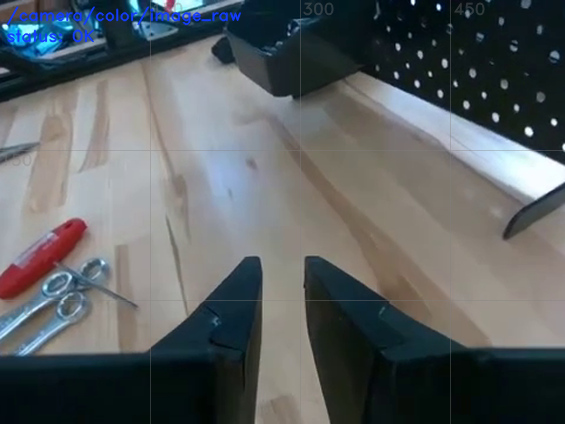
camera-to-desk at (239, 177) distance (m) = 0.332
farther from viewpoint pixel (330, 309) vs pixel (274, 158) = pixel (274, 158)
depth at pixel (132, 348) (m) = 0.224
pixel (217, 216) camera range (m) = 0.298
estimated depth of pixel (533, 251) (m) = 0.236
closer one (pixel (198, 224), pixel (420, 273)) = pixel (420, 273)
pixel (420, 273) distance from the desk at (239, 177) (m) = 0.169
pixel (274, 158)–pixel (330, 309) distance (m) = 0.273
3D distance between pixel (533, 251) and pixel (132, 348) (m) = 0.247
